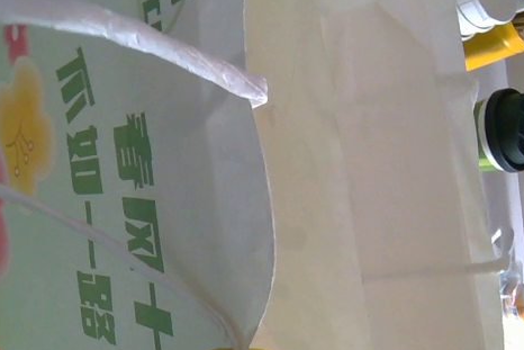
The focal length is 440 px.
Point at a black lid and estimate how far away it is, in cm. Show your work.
Position in the image: (514, 118)
Opposite edges: (510, 89), (520, 170)
Span in pixels = √((520 - 510)² + (170 - 89)²) = 82 px
Physical span ≈ 8.5 cm
Depth = focal length · physical span / span in pixels = 440 · 8.5 / 82 = 45.6 cm
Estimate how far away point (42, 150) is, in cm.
15.9
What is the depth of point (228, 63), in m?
0.089
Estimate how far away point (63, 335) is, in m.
0.161
